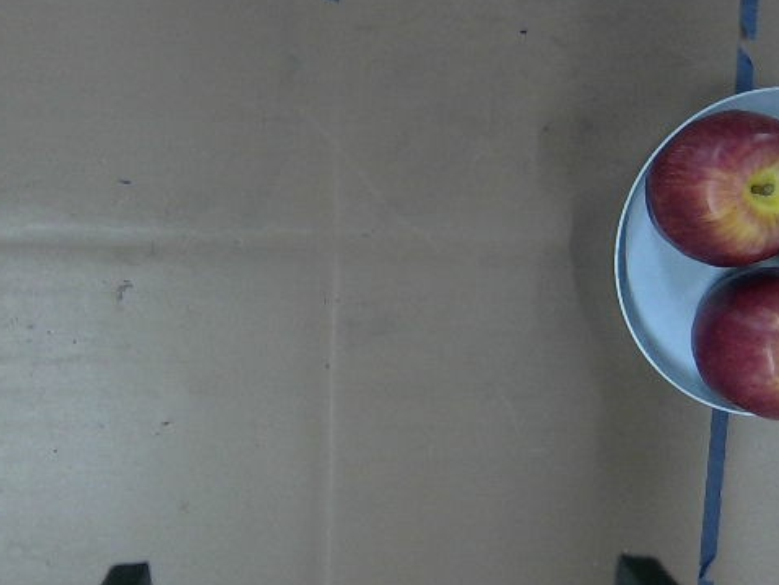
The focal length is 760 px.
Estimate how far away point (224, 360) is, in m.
0.442
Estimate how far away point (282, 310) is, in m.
0.439
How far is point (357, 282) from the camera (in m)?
0.438
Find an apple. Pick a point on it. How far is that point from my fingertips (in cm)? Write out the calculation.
Where the fingertips would meet: pixel (378, 577), depth ≈ 16.0 cm
Apple: pixel (734, 186), depth ≈ 36.1 cm
Forward = object depth − fingertip depth = 36.1 − 16.0 = 20.1 cm
Right of the fingertips ≈ 18.4 cm
Down from the fingertips ≈ -11.4 cm
Distance = √(forward² + right² + down²) = √(20.1² + 18.4² + (-11.4)²) = 29.5 cm
